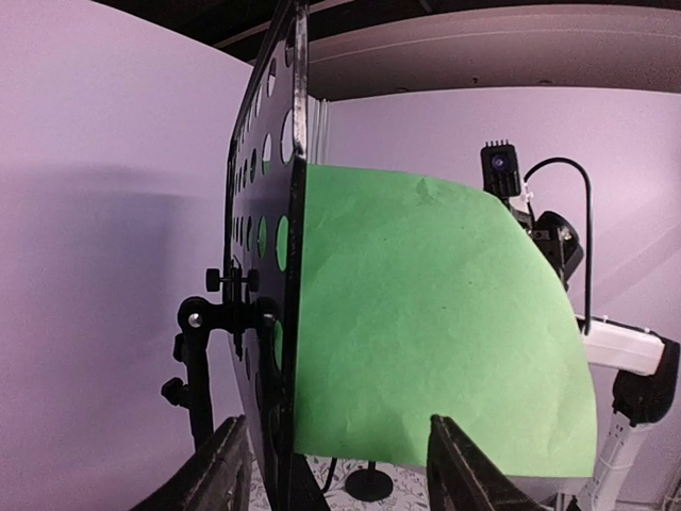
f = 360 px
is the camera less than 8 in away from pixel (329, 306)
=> yes
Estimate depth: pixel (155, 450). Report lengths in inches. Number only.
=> 23.3
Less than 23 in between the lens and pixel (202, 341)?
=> yes
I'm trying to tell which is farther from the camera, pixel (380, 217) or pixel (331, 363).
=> pixel (380, 217)
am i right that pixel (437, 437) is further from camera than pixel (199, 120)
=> no
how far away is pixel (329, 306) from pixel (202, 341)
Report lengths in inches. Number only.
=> 7.1
